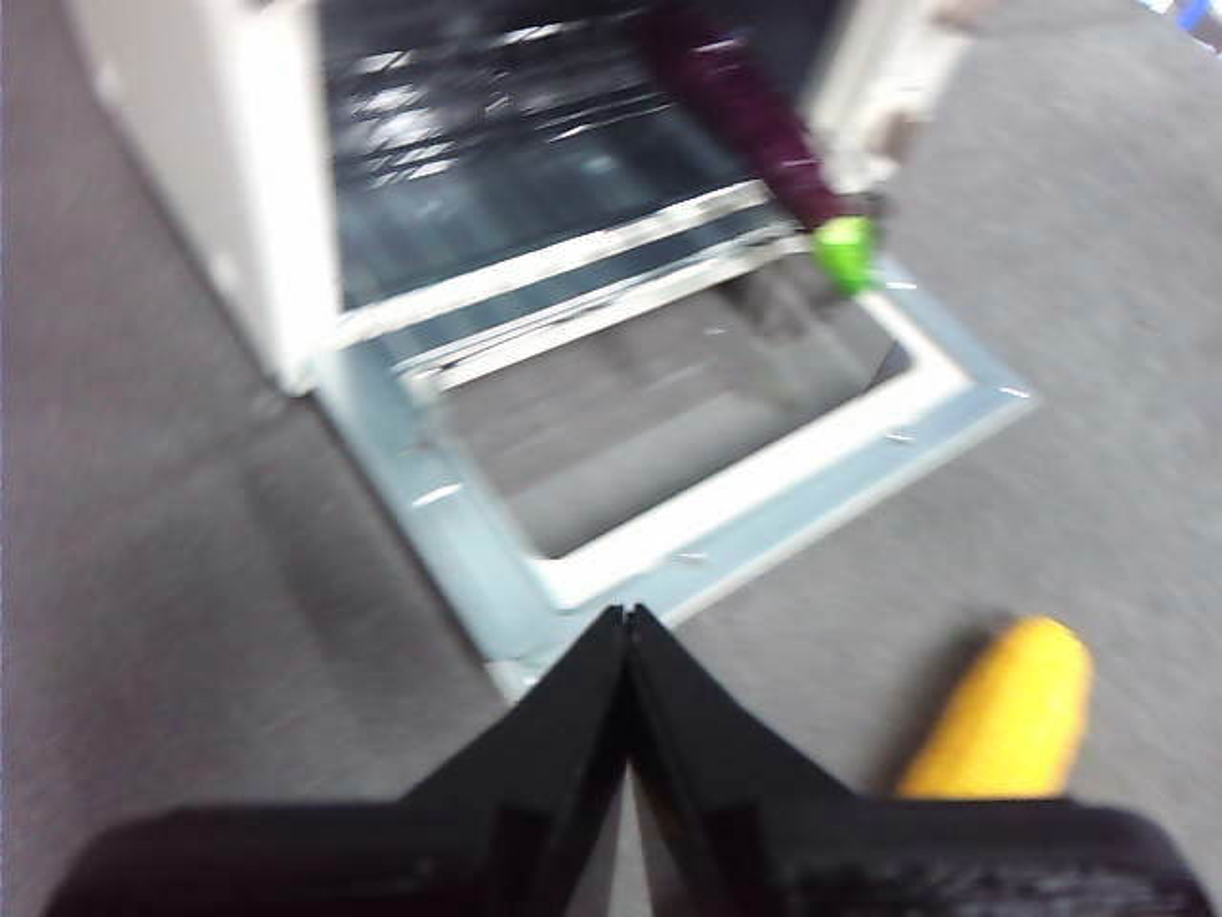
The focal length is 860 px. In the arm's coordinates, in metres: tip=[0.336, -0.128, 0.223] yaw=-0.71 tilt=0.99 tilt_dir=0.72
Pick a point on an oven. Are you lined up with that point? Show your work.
Oven: pixel (251, 172)
Going straight down, the gripper lands at: (501, 907)
Error right in the picture ≈ -0.100 m
Error up in the picture ≈ 0.171 m
Picture right, in the arm's axes = (cos(yaw), sin(yaw)) = (cos(-0.71), sin(-0.71)) = (0.758, -0.652)
Picture up, in the arm's axes = (-sin(yaw), cos(yaw)) = (0.652, 0.758)
Move = error right * picture right + error up * picture up = -0.100 * (0.758, -0.652) + 0.171 * (0.652, 0.758) = (0.036, 0.195) m
Goal = tip + move = (0.336, -0.128) + (0.036, 0.195) = (0.372, 0.067) m
Length of the move = sqrt(0.036^2 + 0.195^2) = 0.198 m
Lined up (within 0.02 m)? 0.198 >= 0.02, so no
